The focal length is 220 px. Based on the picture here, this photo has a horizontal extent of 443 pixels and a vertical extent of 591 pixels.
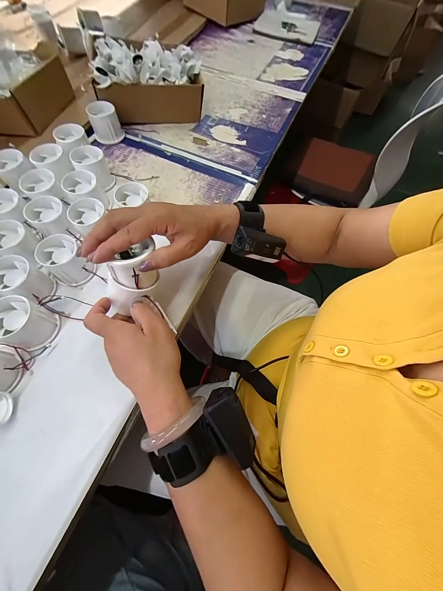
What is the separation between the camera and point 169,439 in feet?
0.64

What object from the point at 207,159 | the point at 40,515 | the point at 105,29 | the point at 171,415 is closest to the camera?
the point at 171,415

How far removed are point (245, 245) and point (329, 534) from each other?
0.794 ft

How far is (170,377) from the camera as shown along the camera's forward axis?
21.4cm

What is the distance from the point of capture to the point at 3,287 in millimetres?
278

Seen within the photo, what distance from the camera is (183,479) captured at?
18.9 centimetres

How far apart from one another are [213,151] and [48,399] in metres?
0.51

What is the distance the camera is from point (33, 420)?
10.07 inches

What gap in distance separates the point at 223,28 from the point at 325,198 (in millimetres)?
628

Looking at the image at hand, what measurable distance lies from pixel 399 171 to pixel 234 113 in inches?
20.25

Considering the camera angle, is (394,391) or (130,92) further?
(130,92)

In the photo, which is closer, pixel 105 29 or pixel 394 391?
pixel 394 391

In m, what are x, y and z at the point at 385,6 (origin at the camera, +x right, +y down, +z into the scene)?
(0.857, -1.513, 1.162)

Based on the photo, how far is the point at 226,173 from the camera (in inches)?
17.31

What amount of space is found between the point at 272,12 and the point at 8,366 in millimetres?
1310

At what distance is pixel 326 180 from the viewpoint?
96.1cm

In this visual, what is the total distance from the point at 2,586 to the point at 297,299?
1.660 ft

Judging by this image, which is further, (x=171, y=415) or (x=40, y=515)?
(x=40, y=515)

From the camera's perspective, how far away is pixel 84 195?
1.084 ft

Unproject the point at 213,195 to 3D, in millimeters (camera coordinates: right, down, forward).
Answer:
(-14, -185, 413)

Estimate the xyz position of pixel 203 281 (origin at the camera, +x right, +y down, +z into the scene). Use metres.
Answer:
(-0.028, -0.022, 0.341)

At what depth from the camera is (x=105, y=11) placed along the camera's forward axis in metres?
0.79

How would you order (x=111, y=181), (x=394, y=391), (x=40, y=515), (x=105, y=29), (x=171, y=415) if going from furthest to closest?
(x=105, y=29)
(x=111, y=181)
(x=40, y=515)
(x=171, y=415)
(x=394, y=391)
